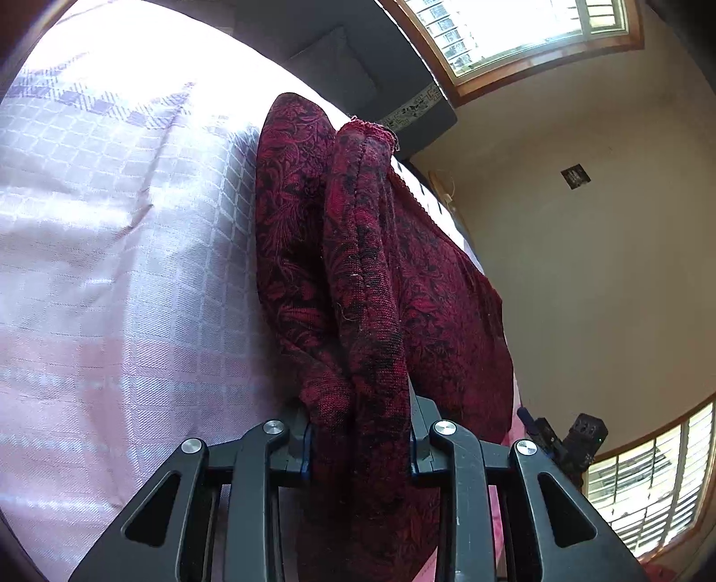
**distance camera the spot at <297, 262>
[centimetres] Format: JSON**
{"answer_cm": 10.5}

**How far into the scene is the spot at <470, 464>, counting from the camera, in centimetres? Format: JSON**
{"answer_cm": 6.1}

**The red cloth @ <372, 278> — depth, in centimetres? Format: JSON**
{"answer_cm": 9.1}

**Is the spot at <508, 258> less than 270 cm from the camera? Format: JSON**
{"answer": true}

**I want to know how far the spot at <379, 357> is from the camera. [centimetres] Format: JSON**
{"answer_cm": 8.5}

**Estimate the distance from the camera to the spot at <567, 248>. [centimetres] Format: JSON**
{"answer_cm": 140.2}

